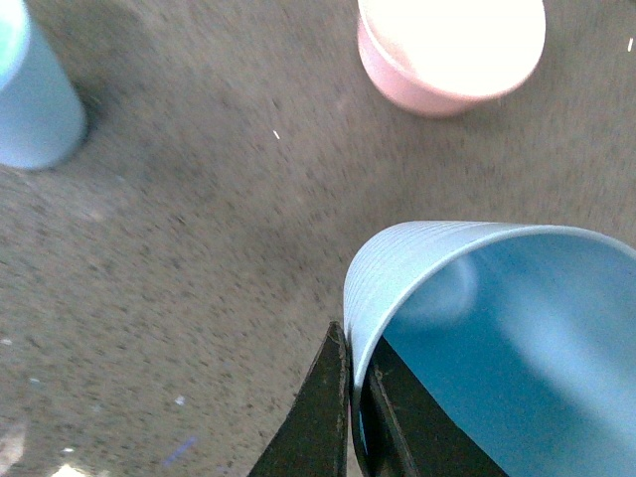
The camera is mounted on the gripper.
the spot at pixel x=567, y=171 distance to camera	12 inches
estimated depth of the spot at pixel x=540, y=122	12 inches
sensor-to-spot at pixel x=142, y=413 distance	9 inches
distance between the spot at pixel x=206, y=260 and the spot at pixel x=58, y=320	3 inches
